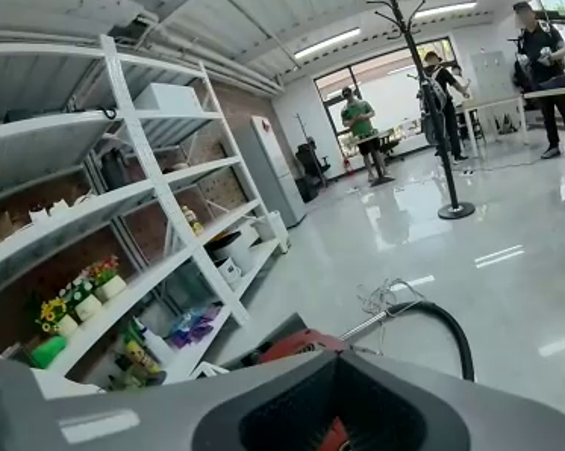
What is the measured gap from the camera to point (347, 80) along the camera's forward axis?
4524 mm

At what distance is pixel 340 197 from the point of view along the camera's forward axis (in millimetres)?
3491

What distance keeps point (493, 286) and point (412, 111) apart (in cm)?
495.8

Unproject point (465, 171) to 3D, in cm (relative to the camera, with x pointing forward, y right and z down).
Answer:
(204.2, 202.5, -68.1)

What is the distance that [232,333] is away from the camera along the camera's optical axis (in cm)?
135.4

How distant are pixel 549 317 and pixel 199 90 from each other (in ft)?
12.491

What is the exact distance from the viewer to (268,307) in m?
1.440

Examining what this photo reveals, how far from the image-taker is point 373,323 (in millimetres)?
865

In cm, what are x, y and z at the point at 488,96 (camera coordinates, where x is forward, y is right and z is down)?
(333.6, 415.4, -299.9)

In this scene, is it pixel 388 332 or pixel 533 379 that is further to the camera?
pixel 388 332

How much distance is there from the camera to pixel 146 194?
53.09 inches

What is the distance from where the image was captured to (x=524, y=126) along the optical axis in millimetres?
1986

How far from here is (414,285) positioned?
0.950 metres

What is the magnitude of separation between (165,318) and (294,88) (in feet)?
16.861

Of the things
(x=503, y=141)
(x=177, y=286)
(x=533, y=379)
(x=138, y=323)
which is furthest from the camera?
(x=503, y=141)

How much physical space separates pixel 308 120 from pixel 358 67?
1.609m

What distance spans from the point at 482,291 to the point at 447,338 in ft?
0.945

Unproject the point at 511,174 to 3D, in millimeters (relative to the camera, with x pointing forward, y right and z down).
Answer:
(1448, 2068, -555)

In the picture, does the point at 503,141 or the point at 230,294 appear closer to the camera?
the point at 230,294

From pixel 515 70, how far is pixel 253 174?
5907mm

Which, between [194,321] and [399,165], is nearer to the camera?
[194,321]

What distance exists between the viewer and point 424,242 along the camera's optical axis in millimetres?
1235

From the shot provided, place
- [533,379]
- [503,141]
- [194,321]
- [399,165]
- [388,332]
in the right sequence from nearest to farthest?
[533,379] → [388,332] → [194,321] → [503,141] → [399,165]
